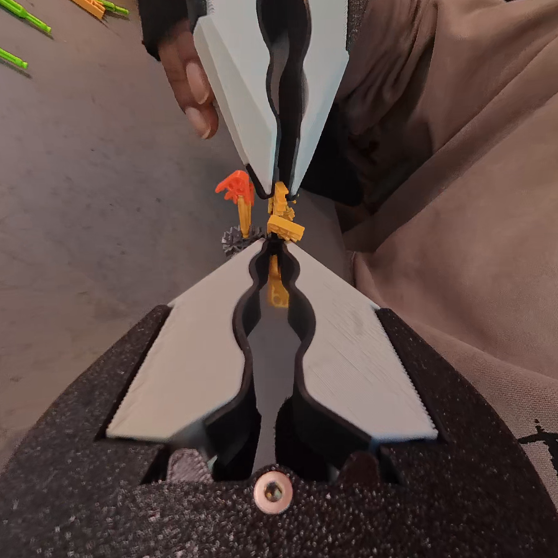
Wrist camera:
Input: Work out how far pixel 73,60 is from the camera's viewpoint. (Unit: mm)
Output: 227 mm
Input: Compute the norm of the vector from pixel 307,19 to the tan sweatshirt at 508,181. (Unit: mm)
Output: 216 mm
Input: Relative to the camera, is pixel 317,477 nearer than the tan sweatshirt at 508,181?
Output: yep
